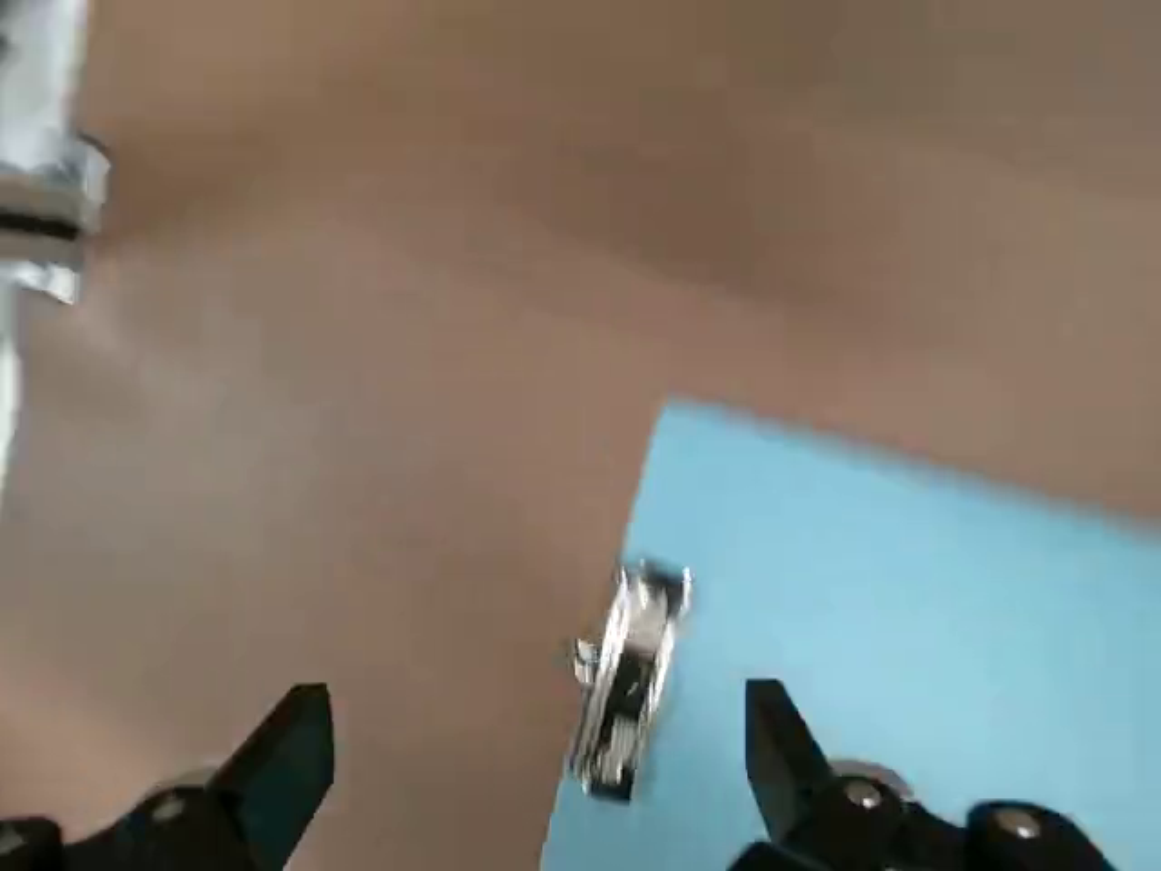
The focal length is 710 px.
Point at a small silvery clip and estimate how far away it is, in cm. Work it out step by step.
Position in the image: (619, 672)
Opposite edges: (574, 663), (661, 689)
Span in pixels = √((661 − 574)² + (689 − 663)²) = 91 px
Physical span ≈ 3.7 cm
Distance = focal length × physical span / span in pixels = 710 × 3.7 / 91 = 28.9 cm
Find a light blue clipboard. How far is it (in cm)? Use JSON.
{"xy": [956, 626], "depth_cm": 24.6}
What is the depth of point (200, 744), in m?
0.364
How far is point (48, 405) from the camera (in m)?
0.376
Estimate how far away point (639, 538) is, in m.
0.281
